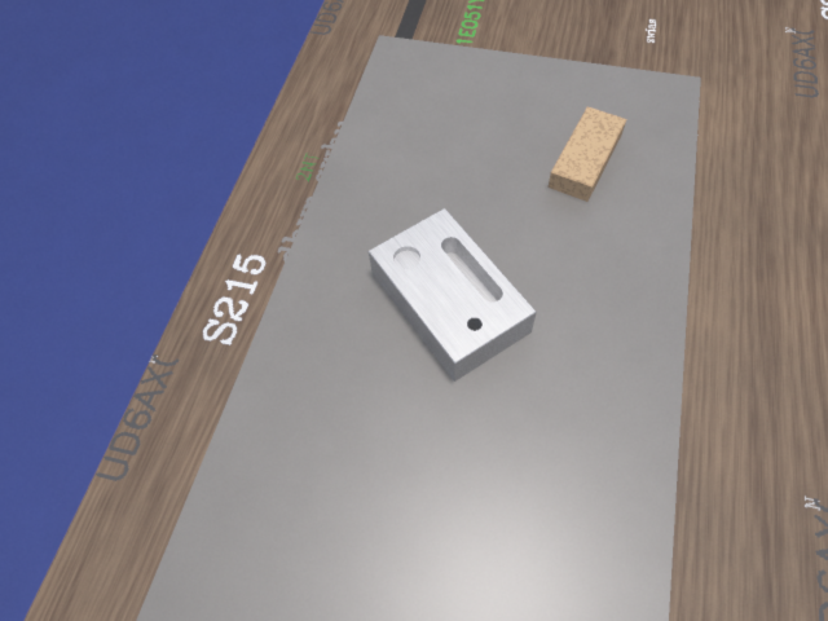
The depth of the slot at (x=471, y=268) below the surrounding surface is 1.6 centimetres.
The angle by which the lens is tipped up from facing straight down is 30°.
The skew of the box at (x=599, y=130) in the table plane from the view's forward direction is 33°.
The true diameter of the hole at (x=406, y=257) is 1.5 centimetres.
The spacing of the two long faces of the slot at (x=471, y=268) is 1.1 centimetres.
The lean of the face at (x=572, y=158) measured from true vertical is 90°.
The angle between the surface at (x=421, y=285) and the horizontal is 0°.
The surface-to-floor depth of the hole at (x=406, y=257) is 0.4 centimetres.
